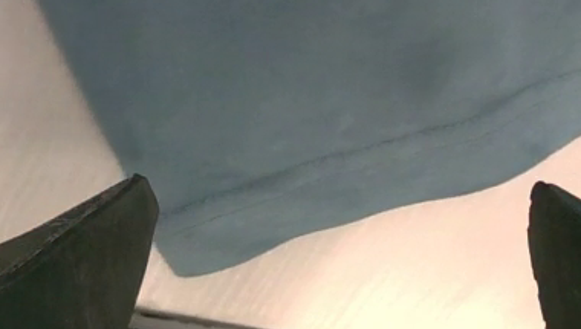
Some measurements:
Query: Which is closer to where the photo was taken from, the surface at column 308, row 270 or the surface at column 55, row 66? Format: JSON
Result: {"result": "surface at column 55, row 66"}
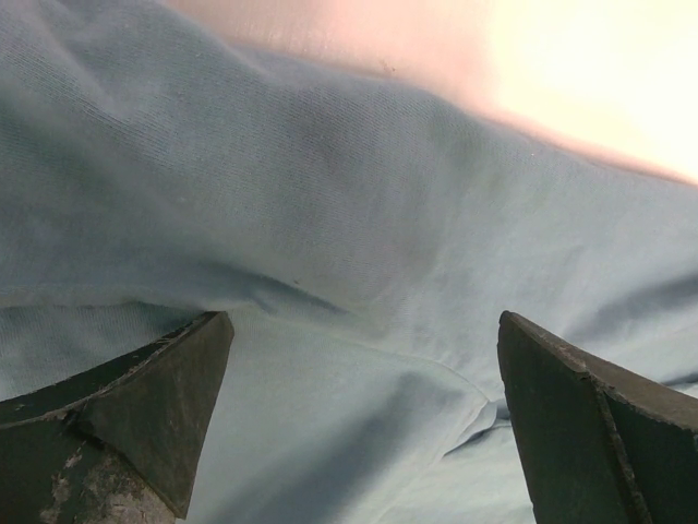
Query: Which is closer to where the photo was taken from, the surface at column 428, row 100 or the surface at column 163, row 141? Format: JSON
Result: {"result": "surface at column 163, row 141"}
